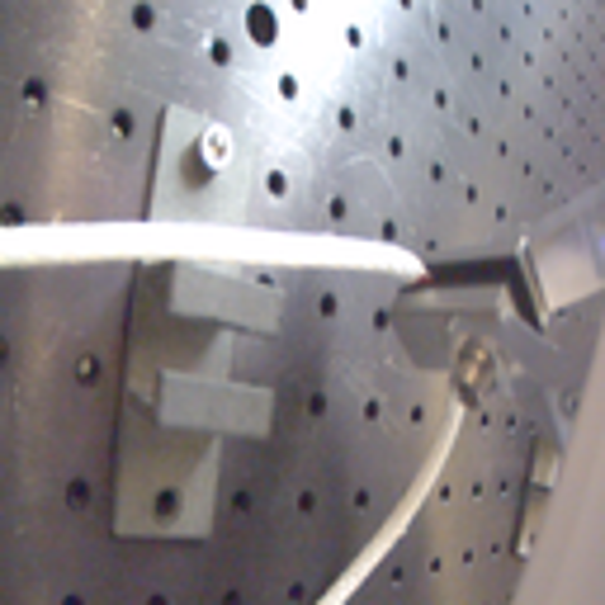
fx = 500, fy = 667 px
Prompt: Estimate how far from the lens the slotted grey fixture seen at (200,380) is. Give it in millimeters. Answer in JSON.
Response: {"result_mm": 107}

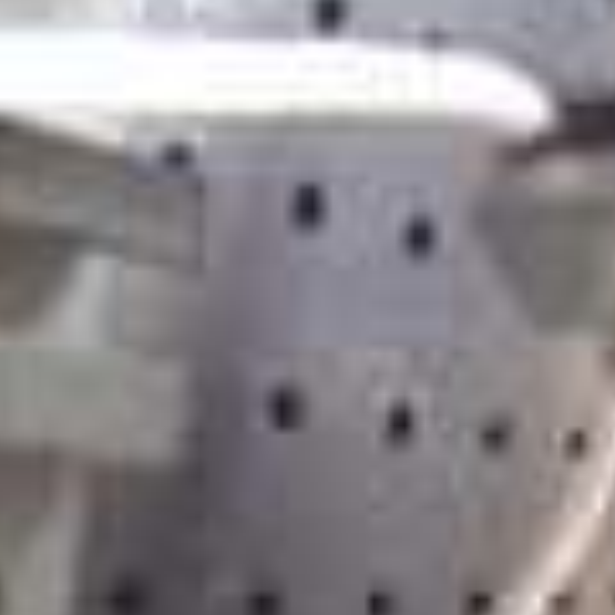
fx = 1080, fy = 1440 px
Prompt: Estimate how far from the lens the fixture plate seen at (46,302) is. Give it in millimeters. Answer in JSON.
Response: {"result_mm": 143}

